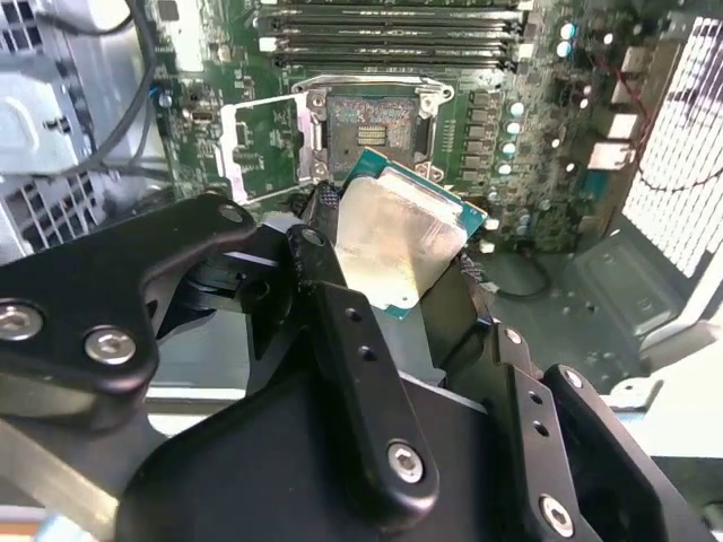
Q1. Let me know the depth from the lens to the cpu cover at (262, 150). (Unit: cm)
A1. 30.7

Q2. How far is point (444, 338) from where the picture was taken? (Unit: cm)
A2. 13.4

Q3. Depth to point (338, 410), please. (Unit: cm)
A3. 6.8

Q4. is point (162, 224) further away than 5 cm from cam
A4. yes

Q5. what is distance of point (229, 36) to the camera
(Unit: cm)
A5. 26.7

